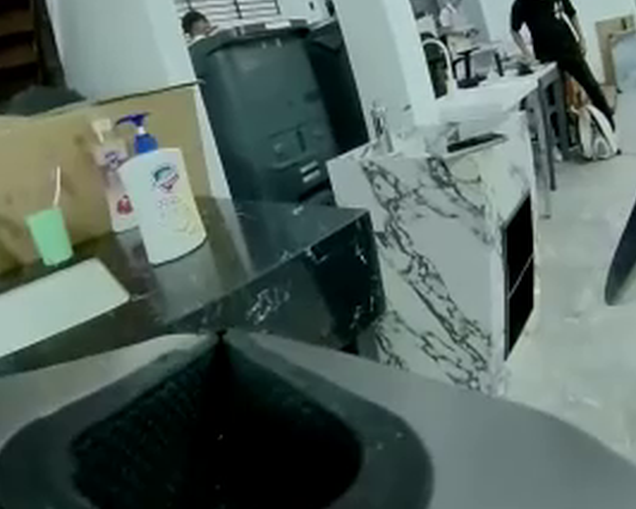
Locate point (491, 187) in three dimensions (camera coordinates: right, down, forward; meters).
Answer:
(0.393, -0.133, 0.805)

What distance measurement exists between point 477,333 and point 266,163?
863 millimetres

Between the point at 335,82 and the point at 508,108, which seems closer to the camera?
the point at 508,108

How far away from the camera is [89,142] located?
0.588m

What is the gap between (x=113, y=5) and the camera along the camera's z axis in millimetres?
928

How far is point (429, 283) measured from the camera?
40.02 inches

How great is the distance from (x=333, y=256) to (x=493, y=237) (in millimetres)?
570

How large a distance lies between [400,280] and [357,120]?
898 mm

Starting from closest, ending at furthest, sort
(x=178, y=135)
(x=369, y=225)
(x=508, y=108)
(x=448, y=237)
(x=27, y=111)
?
(x=369, y=225) < (x=178, y=135) < (x=448, y=237) < (x=27, y=111) < (x=508, y=108)

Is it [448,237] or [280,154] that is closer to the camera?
[448,237]

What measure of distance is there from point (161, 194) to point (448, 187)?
65.6cm

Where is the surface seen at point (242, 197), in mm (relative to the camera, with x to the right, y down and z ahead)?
(-279, -211, 1332)

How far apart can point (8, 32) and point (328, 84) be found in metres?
1.939

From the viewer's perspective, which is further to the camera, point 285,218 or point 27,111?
point 27,111

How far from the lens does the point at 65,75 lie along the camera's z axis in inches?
73.10

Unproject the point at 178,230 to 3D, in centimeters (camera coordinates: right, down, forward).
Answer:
(-17.9, -2.6, 44.6)

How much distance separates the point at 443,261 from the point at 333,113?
0.909 meters

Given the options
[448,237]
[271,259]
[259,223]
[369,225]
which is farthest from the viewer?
[448,237]

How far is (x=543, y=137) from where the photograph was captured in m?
2.008

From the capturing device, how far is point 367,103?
4.856ft

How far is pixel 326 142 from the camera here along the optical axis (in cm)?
148.3

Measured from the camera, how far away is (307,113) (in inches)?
54.78

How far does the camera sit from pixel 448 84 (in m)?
1.911
